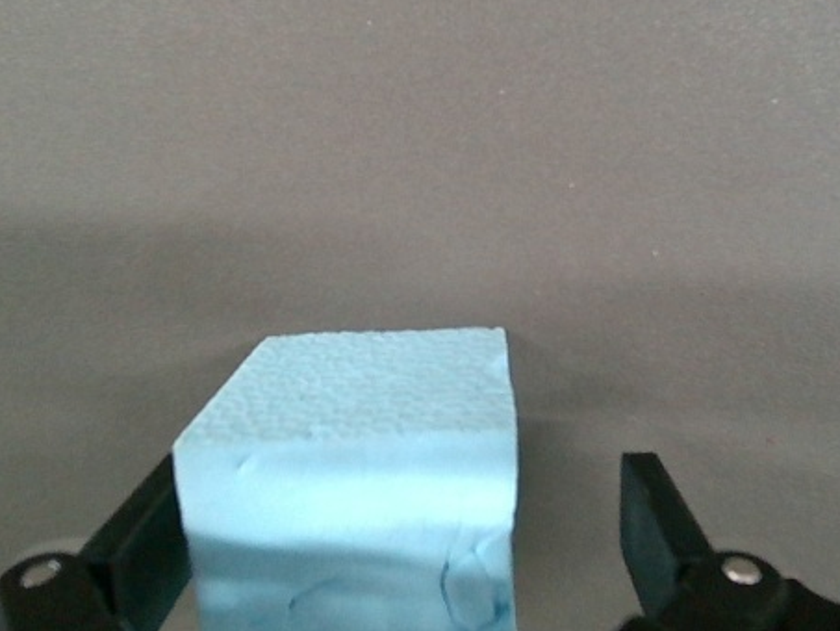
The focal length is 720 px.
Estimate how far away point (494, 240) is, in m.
0.171
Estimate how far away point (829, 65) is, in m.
0.164
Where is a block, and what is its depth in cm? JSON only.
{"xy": [343, 472], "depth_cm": 11.5}
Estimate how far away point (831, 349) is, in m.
0.175
